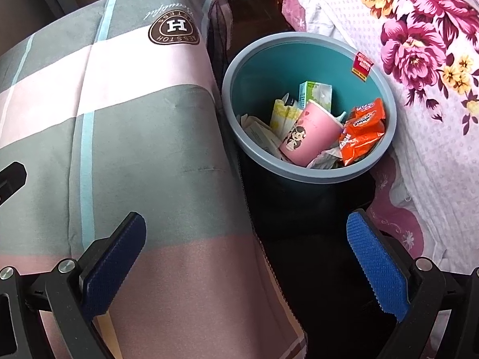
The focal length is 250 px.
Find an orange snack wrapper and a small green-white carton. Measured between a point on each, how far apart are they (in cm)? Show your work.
Orange snack wrapper: pixel (361, 131), depth ≈ 29.1 cm
Small green-white carton: pixel (314, 92), depth ≈ 39.4 cm
Gap across the image ≈ 7.7 cm
Depth gap = 39.4 - 29.1 = 10.3 cm
Straight-line distance = √(gap across the image² + depth gap²) = √(7.7² + 10.3²) = 12.9 cm
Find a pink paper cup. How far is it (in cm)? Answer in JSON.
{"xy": [307, 135], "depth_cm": 33.6}
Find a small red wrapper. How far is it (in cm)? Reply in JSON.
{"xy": [361, 64], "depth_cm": 33.5}
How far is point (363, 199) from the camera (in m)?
0.511
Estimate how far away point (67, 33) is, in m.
0.325
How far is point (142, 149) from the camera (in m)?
0.220
